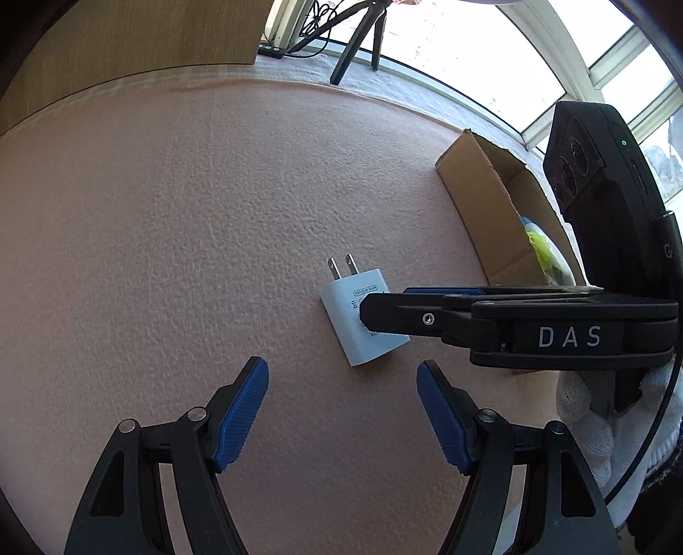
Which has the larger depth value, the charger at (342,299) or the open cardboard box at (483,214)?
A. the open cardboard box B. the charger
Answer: A
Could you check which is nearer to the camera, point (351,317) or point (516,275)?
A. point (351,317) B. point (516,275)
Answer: A
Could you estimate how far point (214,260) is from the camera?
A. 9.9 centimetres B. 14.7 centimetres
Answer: B
